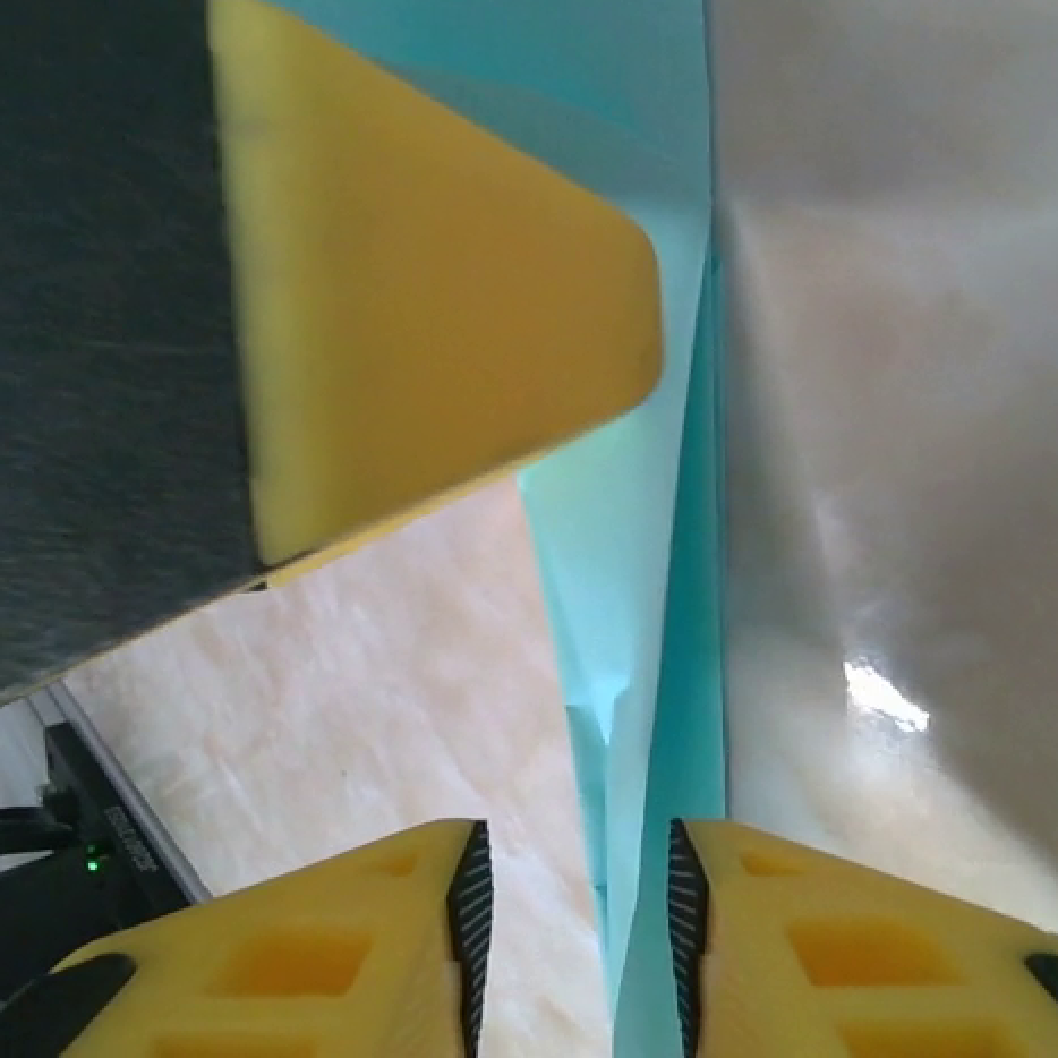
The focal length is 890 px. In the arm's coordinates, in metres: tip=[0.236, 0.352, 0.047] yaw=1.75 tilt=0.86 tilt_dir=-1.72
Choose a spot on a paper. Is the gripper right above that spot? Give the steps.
Paper: at (583, 66)
Spot straight below the gripper: (787, 751)
Offset right in the picture ≈ -0.037 m
Offset up in the picture ≈ 0.091 m
Picture right, in the arm's axes = (cos(yaw), sin(yaw)) = (cos(1.75), sin(1.75)) = (-0.178, 0.984)
Picture up, in the arm's axes = (-sin(yaw), cos(yaw)) = (-0.984, -0.178)
Move = offset right × picture right + offset up × picture up = -0.037 × (-0.178, 0.984) + 0.091 × (-0.984, -0.178) = (-0.083, -0.053) m
Goal = tip + move = (0.236, 0.352) + (-0.083, -0.053) = (0.153, 0.299) m
Distance to move = √((-0.083)² + (-0.053)²) = 0.098 m
Lined up (within 0.02 m)? 0.098 ≥ 0.02, so no
